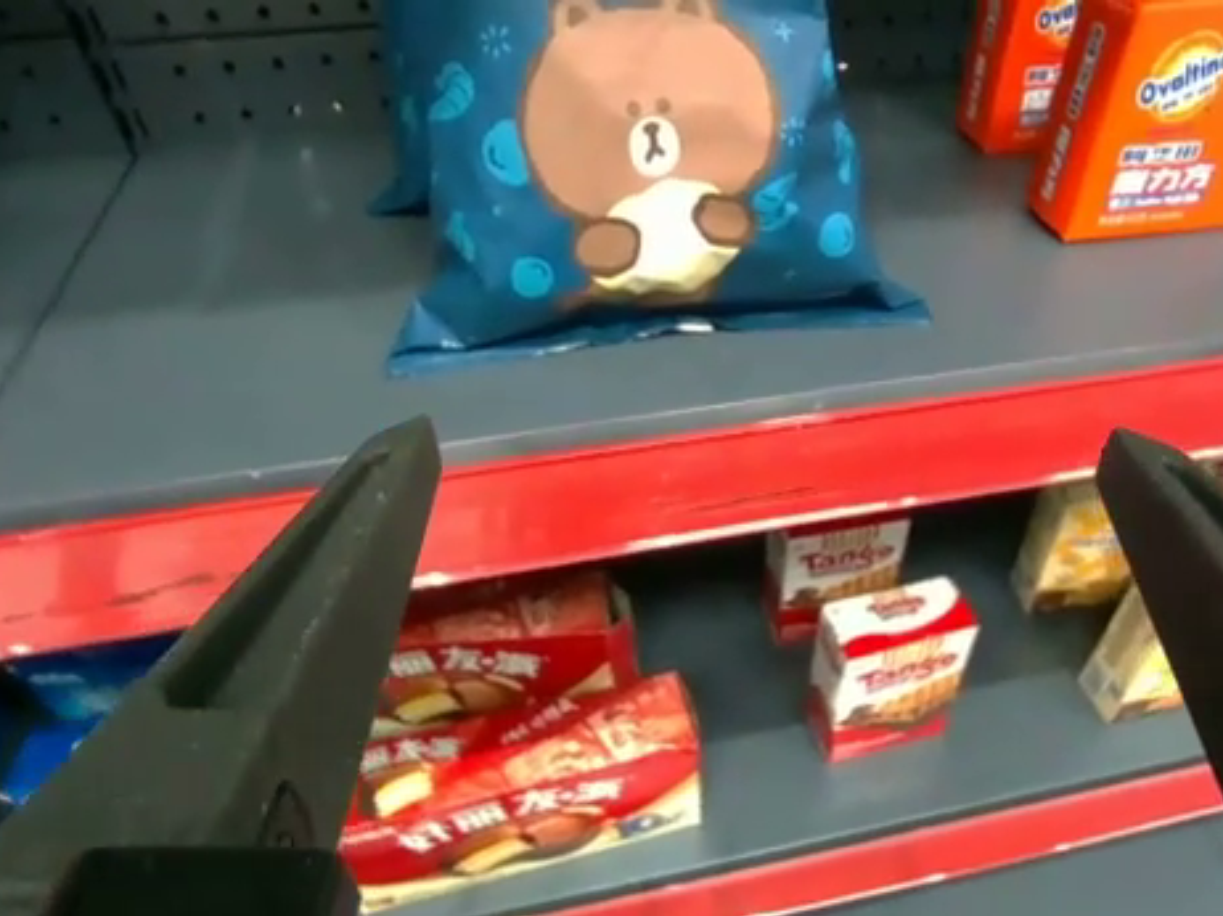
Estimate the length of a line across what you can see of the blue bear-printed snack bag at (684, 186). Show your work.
Real span ≈ 15.7 cm
Endpoints: (430, 186), (859, 186)
Apparent span = 859 - 430 = 429 px
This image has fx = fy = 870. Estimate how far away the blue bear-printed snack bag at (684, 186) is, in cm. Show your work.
Distance = focal length · real span / apparent span = 870 · 15.7 / 429 = 31.8 cm
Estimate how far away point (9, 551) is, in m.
0.267
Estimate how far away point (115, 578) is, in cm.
27.7
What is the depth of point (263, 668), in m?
0.083
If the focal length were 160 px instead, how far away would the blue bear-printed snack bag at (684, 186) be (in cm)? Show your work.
Distance = focal length · real span / apparent span = 160 · 15.7 / 429 = 5.9 cm
